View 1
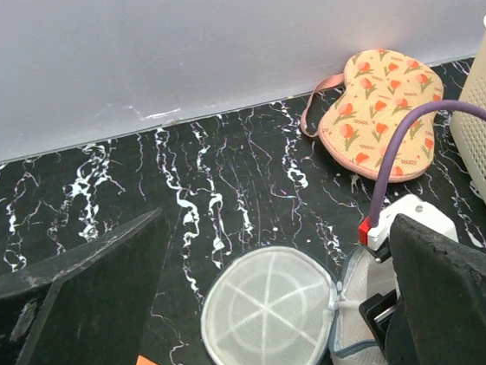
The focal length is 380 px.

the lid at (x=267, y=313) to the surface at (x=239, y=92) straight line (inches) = 16.0
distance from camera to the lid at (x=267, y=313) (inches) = 16.7
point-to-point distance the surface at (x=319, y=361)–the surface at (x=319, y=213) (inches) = 7.9
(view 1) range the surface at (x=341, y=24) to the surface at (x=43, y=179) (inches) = 21.6
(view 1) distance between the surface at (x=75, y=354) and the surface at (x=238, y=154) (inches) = 20.8
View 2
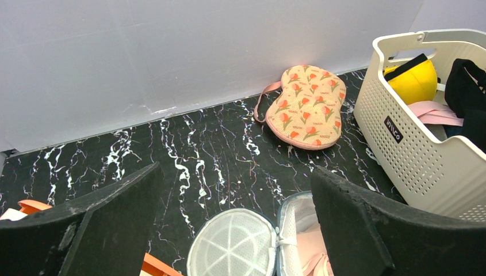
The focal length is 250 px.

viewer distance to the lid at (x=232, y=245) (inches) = 15.7
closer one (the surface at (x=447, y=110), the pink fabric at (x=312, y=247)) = pink fabric at (x=312, y=247)
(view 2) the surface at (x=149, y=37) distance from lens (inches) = 21.4
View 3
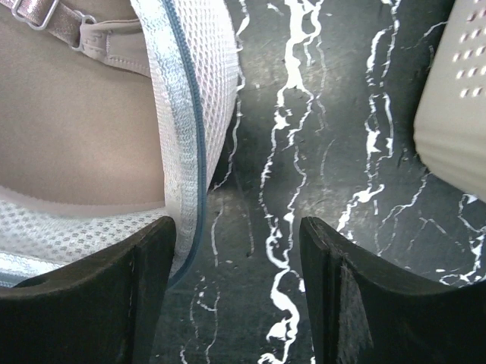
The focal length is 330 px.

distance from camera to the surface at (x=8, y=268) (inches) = 5.9
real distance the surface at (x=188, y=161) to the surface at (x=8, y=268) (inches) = 4.0
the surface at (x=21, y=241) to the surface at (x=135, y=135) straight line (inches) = 4.0
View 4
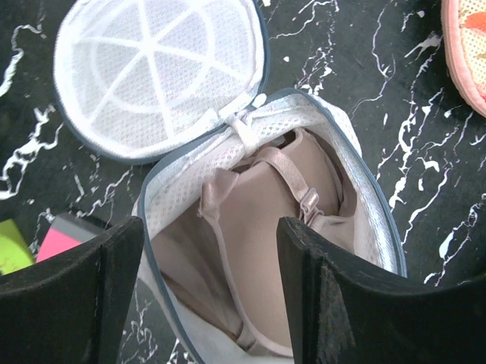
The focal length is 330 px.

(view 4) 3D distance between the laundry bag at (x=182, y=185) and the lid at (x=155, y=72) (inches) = 3.8
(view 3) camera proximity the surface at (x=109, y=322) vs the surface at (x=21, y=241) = surface at (x=109, y=322)
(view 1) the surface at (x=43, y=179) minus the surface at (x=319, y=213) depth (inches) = 3.3
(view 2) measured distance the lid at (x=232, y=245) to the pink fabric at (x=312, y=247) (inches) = 5.3
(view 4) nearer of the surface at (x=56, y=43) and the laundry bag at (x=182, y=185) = laundry bag at (x=182, y=185)
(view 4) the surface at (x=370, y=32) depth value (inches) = 11.3
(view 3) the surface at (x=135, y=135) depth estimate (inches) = 9.2
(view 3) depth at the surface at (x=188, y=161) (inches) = 4.7
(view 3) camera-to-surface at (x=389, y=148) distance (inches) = 8.9
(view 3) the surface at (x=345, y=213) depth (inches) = 9.4
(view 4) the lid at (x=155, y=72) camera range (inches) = 8.8
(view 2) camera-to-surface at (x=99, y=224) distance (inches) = 3.3
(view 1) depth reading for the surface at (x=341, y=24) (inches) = 24.9
